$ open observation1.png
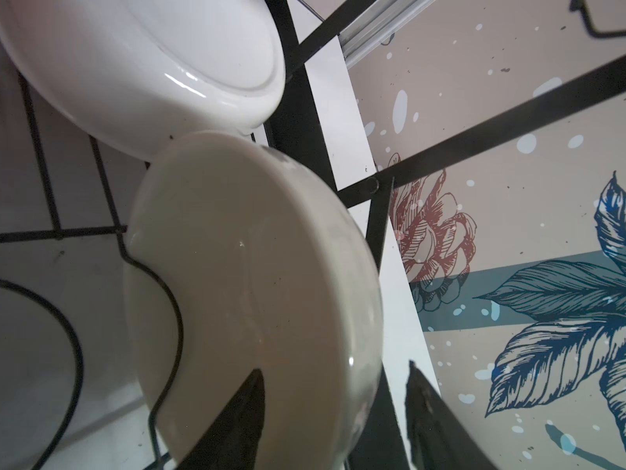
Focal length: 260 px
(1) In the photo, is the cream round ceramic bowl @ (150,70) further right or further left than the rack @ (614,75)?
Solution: left
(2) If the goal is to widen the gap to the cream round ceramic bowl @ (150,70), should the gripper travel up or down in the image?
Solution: down
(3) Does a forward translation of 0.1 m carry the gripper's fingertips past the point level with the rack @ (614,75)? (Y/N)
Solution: Y.
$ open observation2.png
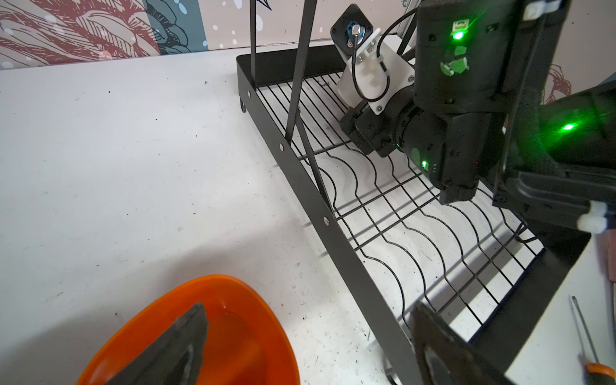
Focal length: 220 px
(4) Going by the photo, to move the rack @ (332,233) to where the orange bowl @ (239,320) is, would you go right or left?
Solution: left
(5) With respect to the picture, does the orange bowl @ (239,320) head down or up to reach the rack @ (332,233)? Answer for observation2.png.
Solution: up
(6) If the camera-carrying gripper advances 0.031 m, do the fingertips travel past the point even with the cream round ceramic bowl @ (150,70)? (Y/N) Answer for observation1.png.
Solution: N.
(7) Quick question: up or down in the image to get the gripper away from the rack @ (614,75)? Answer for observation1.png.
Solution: down
